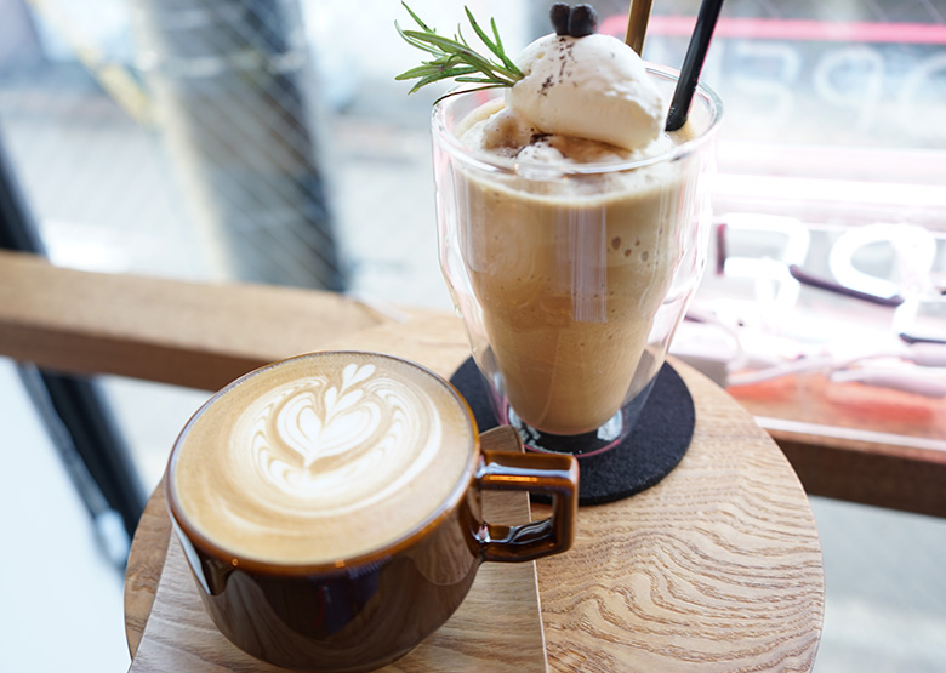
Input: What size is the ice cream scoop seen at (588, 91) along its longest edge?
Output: 49 millimetres
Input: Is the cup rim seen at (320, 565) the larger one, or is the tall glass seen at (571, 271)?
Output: The tall glass
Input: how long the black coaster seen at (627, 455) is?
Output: 93 millimetres
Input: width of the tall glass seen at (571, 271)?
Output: 87 millimetres
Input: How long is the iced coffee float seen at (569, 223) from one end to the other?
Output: 140 millimetres
